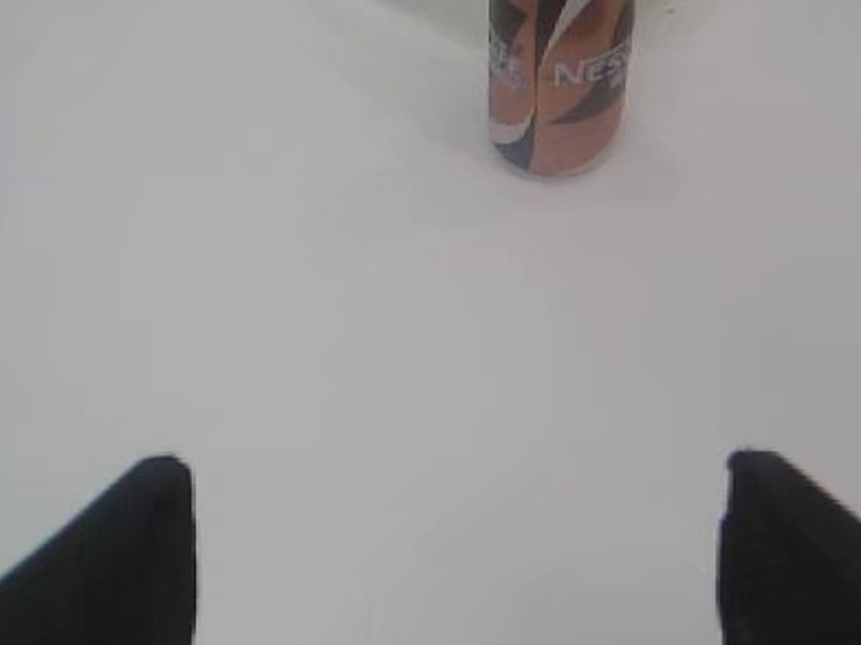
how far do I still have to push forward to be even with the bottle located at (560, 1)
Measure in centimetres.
29.9 centimetres

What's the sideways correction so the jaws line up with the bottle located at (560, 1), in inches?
1.6 inches right

